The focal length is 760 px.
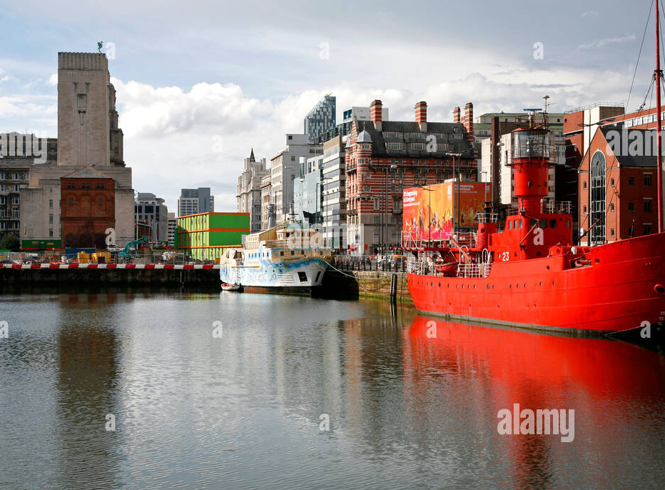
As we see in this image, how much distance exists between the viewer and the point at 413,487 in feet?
63.8

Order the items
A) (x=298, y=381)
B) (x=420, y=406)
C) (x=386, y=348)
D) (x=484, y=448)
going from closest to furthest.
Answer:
(x=484, y=448)
(x=420, y=406)
(x=298, y=381)
(x=386, y=348)

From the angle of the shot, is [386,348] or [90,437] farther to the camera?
[386,348]

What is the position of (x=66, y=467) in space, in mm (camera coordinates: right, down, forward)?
(-7533, 6300, 21370)

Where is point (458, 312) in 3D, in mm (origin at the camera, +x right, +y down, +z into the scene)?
(9344, 5014, 56609)

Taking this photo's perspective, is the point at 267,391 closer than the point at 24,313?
Yes

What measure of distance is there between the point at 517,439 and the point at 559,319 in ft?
72.9

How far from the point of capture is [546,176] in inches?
2086

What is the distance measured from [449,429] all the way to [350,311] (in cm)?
4260

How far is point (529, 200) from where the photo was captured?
5232cm

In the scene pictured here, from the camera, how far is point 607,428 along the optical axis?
81.7ft

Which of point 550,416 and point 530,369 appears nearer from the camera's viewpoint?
point 550,416

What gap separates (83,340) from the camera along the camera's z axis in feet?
159

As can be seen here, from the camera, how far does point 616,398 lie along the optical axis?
1147 inches

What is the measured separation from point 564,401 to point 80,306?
5976cm

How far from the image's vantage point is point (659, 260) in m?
38.9

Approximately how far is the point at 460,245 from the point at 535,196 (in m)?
11.9

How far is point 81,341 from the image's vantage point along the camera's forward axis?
158 ft

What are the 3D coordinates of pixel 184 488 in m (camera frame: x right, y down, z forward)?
(-3.84, 6.30, 19.56)

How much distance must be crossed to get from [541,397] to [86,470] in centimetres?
1723

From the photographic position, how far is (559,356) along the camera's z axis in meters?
38.8

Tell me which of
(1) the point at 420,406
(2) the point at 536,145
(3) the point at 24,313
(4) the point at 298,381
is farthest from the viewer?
(3) the point at 24,313

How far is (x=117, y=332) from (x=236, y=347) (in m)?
12.3
